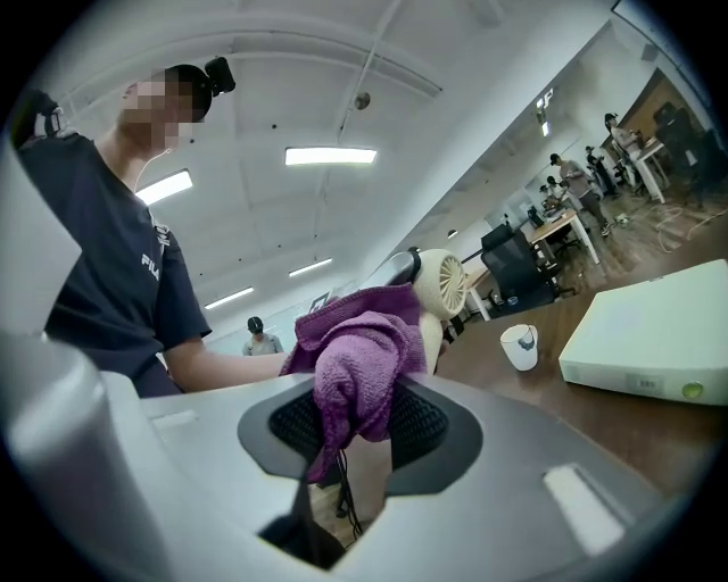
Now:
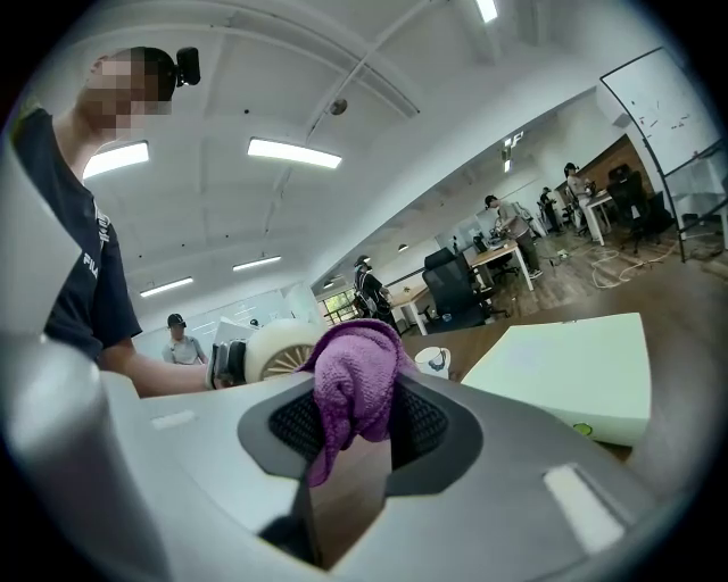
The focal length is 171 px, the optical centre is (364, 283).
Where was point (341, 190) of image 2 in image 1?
[381, 184]
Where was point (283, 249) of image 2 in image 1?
[334, 251]
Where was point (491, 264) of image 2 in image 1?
[551, 238]
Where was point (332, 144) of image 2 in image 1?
[365, 140]
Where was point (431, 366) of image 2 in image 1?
[521, 345]
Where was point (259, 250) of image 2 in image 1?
[311, 255]
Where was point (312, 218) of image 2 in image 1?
[356, 217]
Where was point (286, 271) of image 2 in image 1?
[338, 272]
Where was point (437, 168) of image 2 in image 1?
[476, 143]
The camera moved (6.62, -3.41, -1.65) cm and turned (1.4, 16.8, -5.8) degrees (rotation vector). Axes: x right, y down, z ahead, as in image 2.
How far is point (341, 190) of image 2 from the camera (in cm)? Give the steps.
In image 1: (381, 184)
Lens distortion: too large to triangulate
Estimated depth ≈ 370.0 cm
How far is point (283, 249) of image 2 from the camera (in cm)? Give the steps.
In image 1: (334, 251)
Lens distortion: small
Without the rotation = (334, 251) rotated by (-1.4, -16.8, 5.8) degrees = (282, 247)
Shift in y = 247 - 249 = -2 px, too small to triangulate
Estimated depth ≈ 547.8 cm
